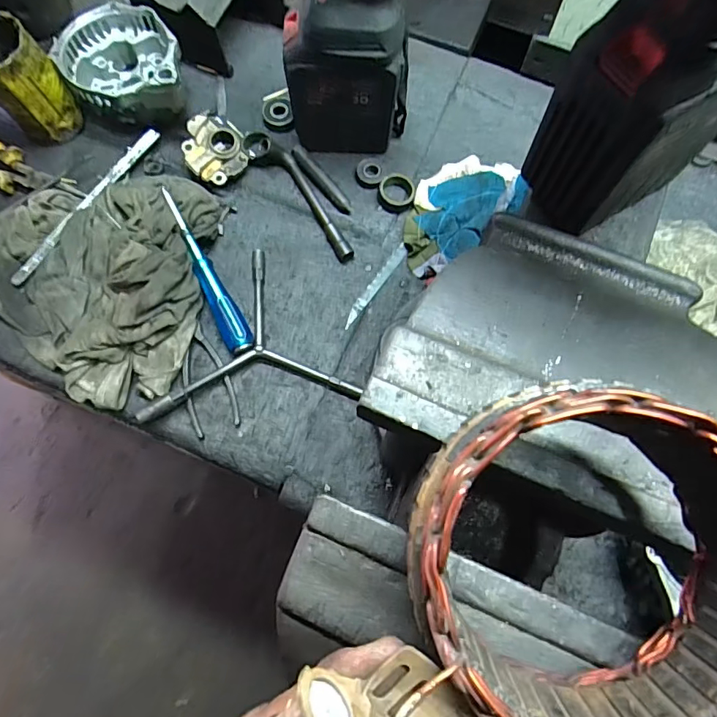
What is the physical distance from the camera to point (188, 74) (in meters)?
0.607

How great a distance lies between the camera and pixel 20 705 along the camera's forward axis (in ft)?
3.916

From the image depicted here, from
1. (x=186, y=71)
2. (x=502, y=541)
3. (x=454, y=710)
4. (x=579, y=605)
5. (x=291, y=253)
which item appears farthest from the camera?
(x=186, y=71)

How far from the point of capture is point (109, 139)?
58.7 cm

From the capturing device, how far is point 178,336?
1.630 feet

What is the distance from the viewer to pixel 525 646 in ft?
0.632

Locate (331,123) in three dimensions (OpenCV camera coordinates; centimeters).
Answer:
(-2.9, -25.8, 53.2)

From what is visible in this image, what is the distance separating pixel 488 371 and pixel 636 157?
0.576 ft

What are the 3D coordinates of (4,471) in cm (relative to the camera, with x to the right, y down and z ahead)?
(-95.0, 30.4, 130.5)

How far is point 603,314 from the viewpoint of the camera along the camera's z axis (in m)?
0.264

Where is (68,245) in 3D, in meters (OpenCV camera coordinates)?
(-0.314, -0.123, 0.526)

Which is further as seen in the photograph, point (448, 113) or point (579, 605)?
point (448, 113)

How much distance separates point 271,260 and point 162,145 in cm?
20.9

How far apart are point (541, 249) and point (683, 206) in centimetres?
36.7

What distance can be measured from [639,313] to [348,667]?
0.785 feet

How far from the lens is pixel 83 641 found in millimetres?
1241

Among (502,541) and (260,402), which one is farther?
(260,402)

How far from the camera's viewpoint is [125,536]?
1278 mm

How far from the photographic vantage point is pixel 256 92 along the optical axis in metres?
0.609

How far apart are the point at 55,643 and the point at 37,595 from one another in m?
0.127

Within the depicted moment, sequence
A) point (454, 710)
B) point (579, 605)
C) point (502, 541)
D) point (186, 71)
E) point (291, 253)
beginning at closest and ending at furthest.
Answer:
point (454, 710), point (502, 541), point (579, 605), point (291, 253), point (186, 71)

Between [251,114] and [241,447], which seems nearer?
[241,447]

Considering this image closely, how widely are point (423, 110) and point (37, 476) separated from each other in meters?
1.332
